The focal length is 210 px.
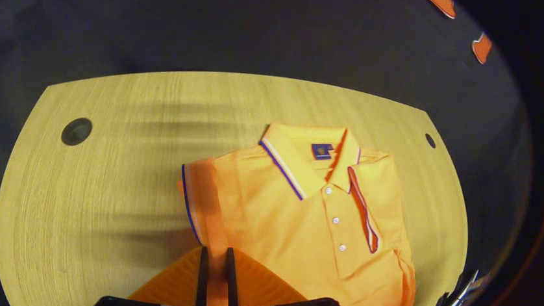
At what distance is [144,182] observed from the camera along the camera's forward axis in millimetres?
214

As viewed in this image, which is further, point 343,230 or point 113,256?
point 343,230

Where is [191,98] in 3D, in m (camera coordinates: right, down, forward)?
(-0.124, -0.102, 0.306)

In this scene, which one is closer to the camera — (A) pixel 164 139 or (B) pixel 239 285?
(B) pixel 239 285

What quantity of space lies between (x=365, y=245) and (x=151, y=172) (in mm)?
328

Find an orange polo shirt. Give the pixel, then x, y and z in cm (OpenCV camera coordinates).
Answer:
(315, 218), at (6.3, 9.7, 26.3)

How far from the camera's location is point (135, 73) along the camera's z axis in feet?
0.973

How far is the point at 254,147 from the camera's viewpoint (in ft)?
0.957

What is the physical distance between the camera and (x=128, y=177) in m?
0.209

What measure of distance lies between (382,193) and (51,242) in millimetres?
511

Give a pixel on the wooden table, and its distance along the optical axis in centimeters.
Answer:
[95, 199], 17.8 centimeters

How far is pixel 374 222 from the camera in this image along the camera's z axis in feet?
0.951

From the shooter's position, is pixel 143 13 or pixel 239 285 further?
pixel 143 13

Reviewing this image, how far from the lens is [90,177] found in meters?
0.187

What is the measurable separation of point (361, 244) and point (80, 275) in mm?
382

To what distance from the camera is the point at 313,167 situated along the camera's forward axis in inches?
12.10

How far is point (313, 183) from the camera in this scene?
28.9 cm

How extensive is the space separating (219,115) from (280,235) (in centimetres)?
21.3

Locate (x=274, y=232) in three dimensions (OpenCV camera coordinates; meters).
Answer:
(0.008, 0.107, 0.234)
